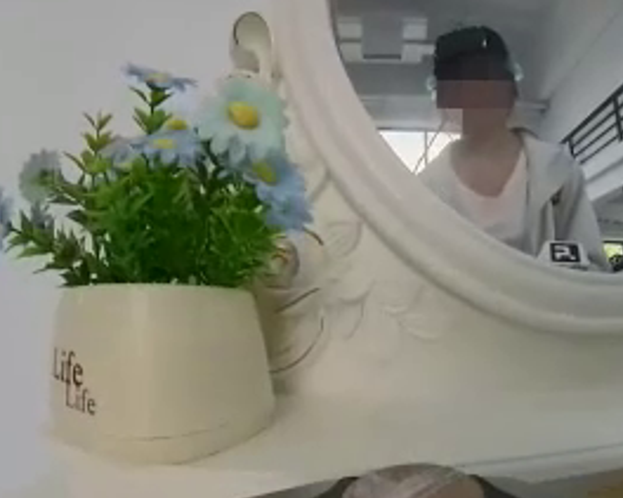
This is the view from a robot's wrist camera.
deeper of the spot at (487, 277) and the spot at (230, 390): spot at (487, 277)
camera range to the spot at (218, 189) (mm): 154
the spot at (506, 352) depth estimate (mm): 225
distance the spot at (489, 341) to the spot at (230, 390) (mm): 180
